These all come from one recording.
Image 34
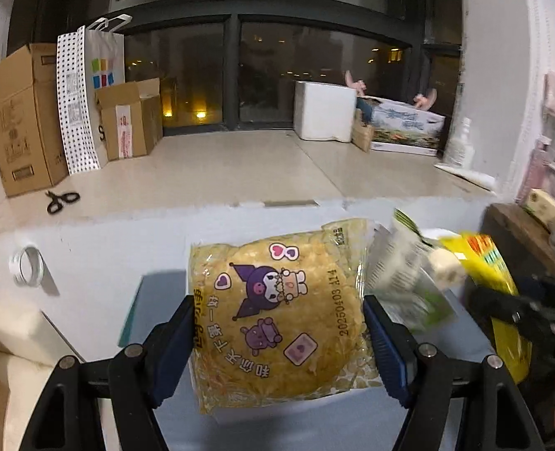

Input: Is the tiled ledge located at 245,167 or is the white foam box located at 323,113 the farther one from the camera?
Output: The white foam box.
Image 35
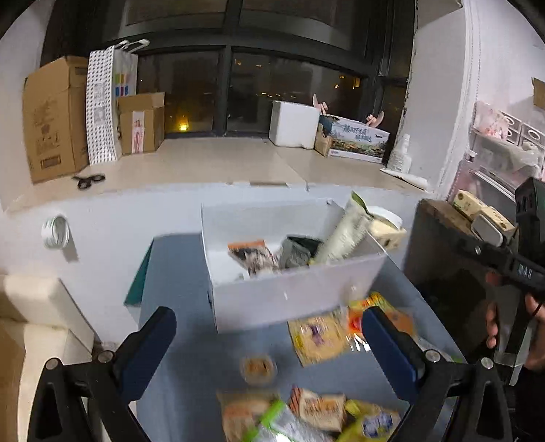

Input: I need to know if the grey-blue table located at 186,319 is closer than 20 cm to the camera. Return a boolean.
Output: False
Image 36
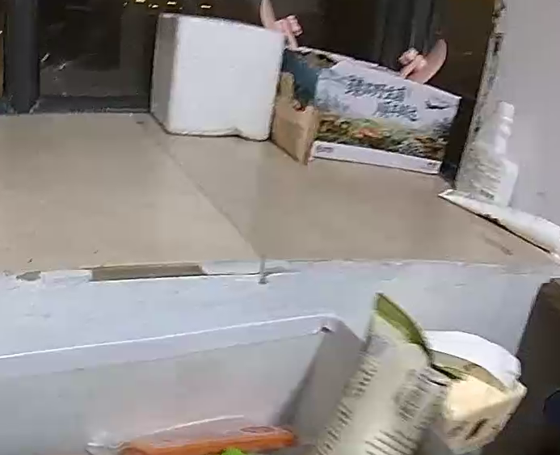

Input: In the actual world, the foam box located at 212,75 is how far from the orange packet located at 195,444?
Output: 54.0 cm.
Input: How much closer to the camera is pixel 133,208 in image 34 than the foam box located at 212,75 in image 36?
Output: 32.1 cm.
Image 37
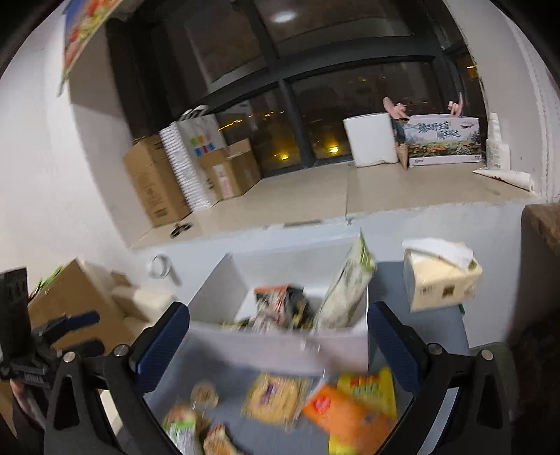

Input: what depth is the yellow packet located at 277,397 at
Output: 24.7 cm.
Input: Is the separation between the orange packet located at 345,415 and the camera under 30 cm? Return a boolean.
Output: True
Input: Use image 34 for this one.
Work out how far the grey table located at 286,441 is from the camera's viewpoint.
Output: 20.9 cm.
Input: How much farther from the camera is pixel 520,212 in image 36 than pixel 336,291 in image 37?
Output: 42.8 cm.
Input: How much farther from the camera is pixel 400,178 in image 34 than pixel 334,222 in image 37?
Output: 10.4 cm.
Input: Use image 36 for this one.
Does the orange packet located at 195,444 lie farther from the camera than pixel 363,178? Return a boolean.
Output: False
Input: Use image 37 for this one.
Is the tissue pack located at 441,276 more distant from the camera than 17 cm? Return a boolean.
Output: True
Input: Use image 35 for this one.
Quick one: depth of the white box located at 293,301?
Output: 31.6 cm.
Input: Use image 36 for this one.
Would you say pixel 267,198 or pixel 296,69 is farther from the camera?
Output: Pixel 296,69.
